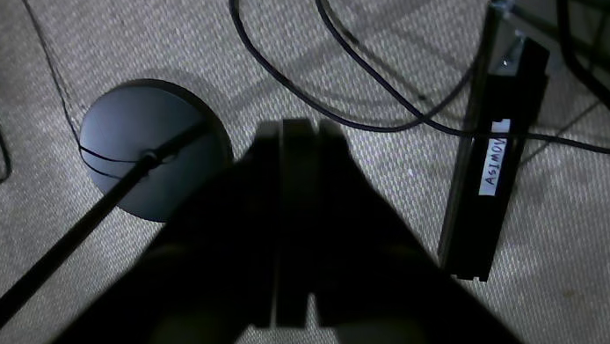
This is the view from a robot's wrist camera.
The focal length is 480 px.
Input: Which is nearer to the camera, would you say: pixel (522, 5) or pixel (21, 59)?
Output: Pixel (522, 5), by the look of it.
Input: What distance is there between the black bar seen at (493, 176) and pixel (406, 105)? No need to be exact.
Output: It comes to 159 millimetres.
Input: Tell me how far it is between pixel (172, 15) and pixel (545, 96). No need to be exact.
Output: My estimate is 538 millimetres.
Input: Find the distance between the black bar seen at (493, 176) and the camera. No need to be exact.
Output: I'd estimate 679 millimetres.
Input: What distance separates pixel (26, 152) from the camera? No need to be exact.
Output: Depth: 799 millimetres.
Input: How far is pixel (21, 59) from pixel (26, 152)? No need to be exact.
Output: Just about 160 millimetres.
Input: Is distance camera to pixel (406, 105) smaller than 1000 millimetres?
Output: Yep.
